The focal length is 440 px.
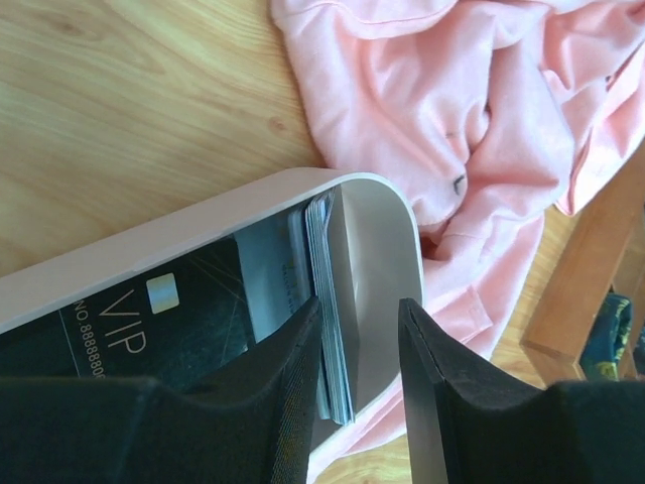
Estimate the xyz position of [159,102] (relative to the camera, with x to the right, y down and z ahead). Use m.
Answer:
(-0.055, -0.047, 0.153)

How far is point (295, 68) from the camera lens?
172 millimetres

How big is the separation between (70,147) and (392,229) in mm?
111

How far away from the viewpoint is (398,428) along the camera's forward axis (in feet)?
0.79

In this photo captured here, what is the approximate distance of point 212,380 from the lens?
0.248 feet

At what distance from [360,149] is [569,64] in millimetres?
180

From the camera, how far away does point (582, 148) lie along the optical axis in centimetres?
32.4

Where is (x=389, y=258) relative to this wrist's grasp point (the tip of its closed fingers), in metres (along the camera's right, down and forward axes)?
(0.013, -0.013, 0.026)

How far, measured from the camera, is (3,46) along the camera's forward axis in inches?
4.97

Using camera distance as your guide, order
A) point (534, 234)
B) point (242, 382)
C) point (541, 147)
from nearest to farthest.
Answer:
point (242, 382)
point (541, 147)
point (534, 234)

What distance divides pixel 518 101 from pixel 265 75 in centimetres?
12.5

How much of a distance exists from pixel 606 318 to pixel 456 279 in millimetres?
224

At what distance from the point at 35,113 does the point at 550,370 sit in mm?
416

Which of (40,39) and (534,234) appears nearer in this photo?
(40,39)

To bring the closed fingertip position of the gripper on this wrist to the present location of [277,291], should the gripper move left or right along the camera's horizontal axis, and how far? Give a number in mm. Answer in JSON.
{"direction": "left", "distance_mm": 31}

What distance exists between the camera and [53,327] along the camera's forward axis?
0.13 metres

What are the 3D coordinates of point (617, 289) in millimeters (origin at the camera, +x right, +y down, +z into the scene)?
(308, 50, 424)

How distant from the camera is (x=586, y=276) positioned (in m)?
0.37

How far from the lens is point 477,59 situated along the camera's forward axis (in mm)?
185

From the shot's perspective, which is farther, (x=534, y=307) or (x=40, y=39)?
(x=534, y=307)

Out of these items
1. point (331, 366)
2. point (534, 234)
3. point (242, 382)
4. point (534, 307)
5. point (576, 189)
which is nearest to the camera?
point (242, 382)

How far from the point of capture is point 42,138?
13.6 centimetres

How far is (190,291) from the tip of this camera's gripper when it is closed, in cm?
5.9

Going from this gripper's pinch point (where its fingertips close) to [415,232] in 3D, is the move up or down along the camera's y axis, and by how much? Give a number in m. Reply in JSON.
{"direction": "up", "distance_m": 0.024}

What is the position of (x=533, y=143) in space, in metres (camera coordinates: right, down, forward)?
(0.111, -0.052, 0.220)

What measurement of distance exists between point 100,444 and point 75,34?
13.9 cm

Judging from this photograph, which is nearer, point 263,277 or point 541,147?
point 263,277
